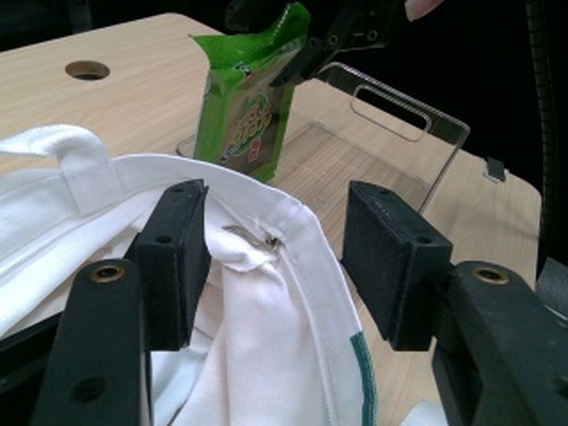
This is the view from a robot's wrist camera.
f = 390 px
Camera distance of the point at 393,261? -> Roughly 0.086 meters from the viewpoint.
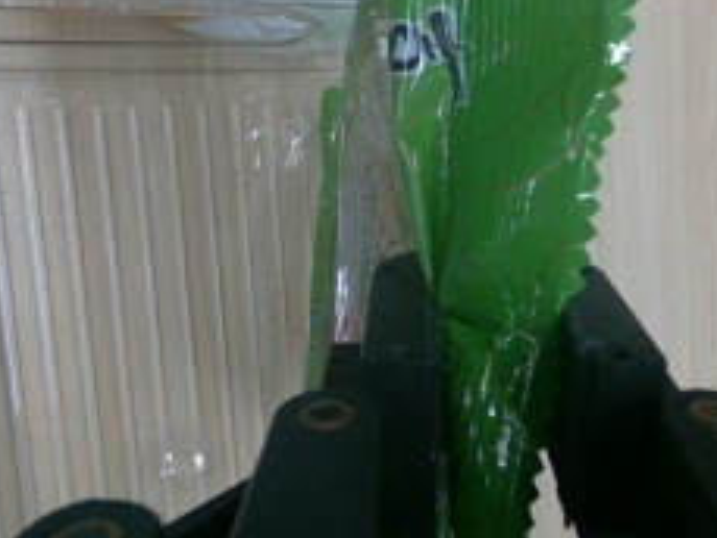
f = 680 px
Camera distance of the packet at pixel 496,157? -> Roughly 0.075 meters from the viewpoint.
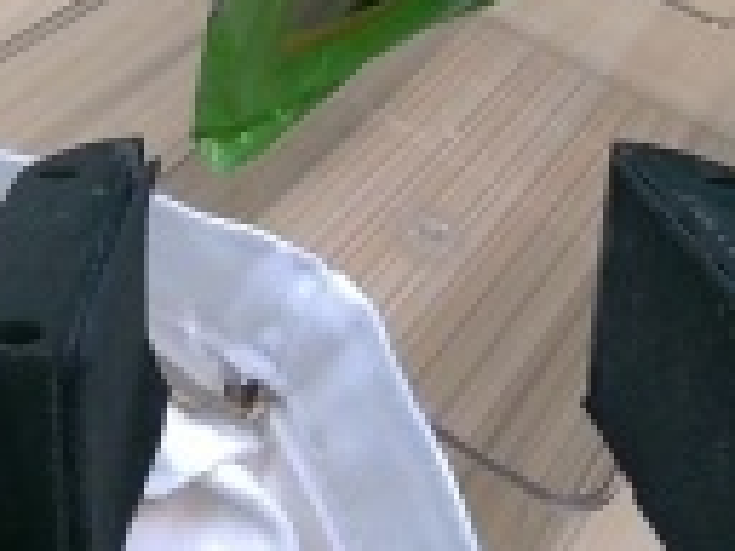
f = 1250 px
Camera distance of the point at 221,473? -> Roughly 0.209 meters from the viewpoint.
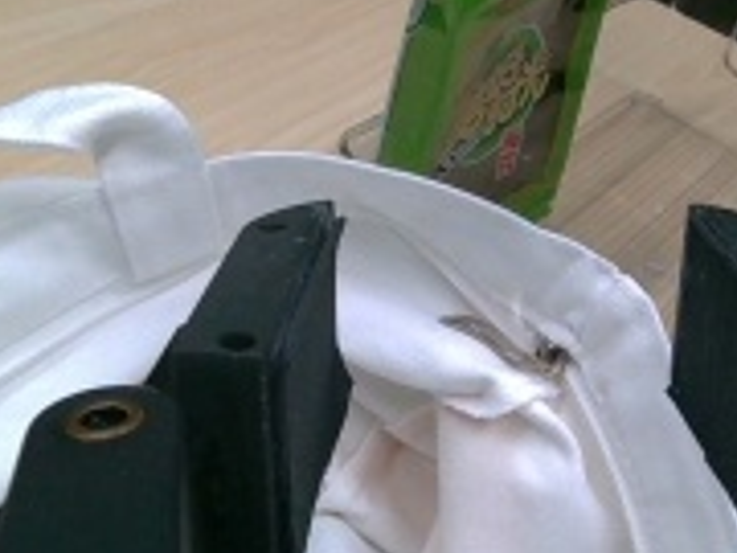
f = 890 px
Camera distance of the point at 341,145? -> Roughly 0.395 meters from the viewpoint.
